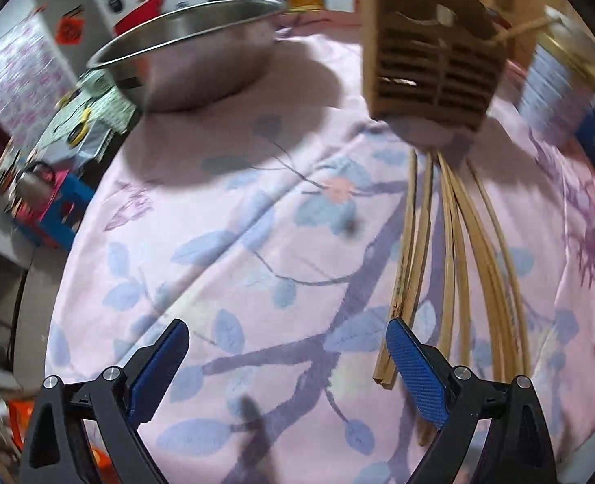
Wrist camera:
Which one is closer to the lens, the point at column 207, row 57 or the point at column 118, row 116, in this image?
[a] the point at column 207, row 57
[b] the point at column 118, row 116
[a] the point at column 207, row 57
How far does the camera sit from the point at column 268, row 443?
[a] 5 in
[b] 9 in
[a] 5 in
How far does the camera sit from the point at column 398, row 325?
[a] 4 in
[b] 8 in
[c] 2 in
[a] 4 in
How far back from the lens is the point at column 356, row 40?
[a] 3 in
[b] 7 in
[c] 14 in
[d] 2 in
[c] 14 in
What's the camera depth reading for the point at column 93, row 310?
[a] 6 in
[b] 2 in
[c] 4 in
[a] 6 in
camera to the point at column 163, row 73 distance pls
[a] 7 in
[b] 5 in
[a] 7 in
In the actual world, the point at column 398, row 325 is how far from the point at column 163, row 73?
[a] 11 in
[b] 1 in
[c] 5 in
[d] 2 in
[a] 11 in
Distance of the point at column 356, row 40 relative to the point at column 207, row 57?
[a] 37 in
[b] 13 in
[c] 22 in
[b] 13 in
